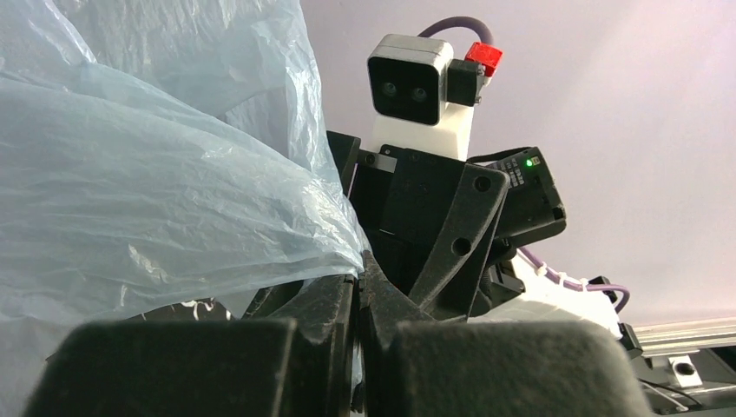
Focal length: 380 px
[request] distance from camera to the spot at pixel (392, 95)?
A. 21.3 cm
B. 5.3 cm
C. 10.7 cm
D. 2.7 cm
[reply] A
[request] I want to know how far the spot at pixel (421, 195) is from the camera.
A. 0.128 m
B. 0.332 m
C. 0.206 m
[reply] C
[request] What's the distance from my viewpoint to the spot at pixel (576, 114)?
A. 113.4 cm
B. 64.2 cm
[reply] B
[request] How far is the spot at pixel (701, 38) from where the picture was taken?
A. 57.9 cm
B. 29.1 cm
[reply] A
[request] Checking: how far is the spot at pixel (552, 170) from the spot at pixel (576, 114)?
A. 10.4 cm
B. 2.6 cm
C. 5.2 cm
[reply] A
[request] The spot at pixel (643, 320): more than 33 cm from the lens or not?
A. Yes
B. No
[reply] A
